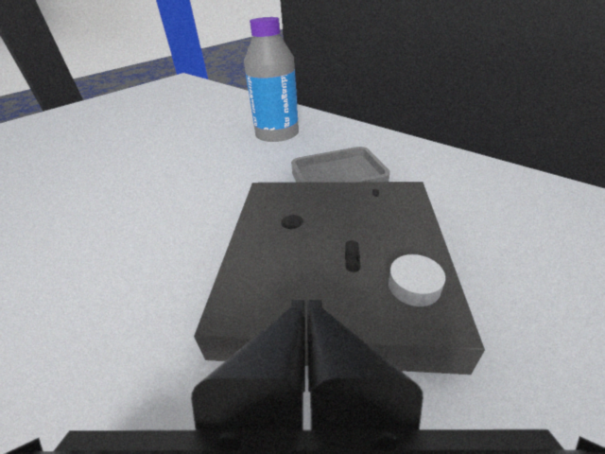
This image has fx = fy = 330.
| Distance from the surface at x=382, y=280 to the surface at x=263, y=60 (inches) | 10.3 inches |
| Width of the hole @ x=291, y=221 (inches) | 0.6 inches |
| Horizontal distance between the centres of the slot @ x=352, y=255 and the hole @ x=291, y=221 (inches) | 2.0 inches |
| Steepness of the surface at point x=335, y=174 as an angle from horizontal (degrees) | 0° |
